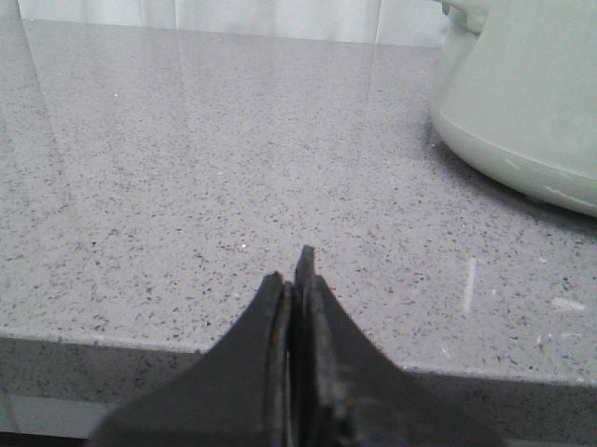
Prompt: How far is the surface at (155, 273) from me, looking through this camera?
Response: About 8.7 inches from the camera.

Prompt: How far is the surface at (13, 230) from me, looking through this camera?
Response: About 9.6 inches from the camera.

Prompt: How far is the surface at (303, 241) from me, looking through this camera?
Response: About 9.8 inches from the camera.

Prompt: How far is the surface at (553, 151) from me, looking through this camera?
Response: About 10.0 inches from the camera.

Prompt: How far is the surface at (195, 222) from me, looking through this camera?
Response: About 10.2 inches from the camera.

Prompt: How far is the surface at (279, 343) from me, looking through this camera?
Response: About 3.6 inches from the camera.

